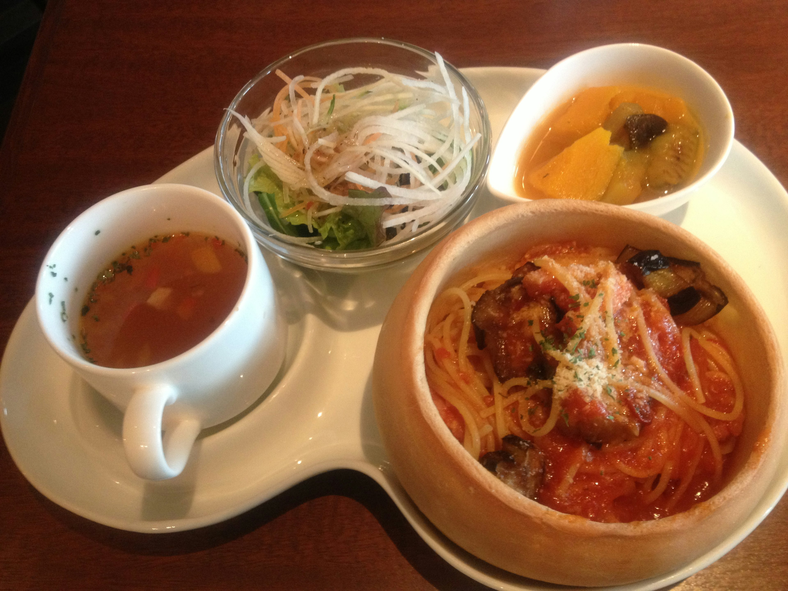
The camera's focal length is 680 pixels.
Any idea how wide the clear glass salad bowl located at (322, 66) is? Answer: 12.3 cm.
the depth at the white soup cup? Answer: 22.1 cm.
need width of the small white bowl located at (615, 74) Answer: 10.1 cm.
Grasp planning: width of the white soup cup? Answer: 8.7 cm.
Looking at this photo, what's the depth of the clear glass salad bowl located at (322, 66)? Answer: 32.8 cm.
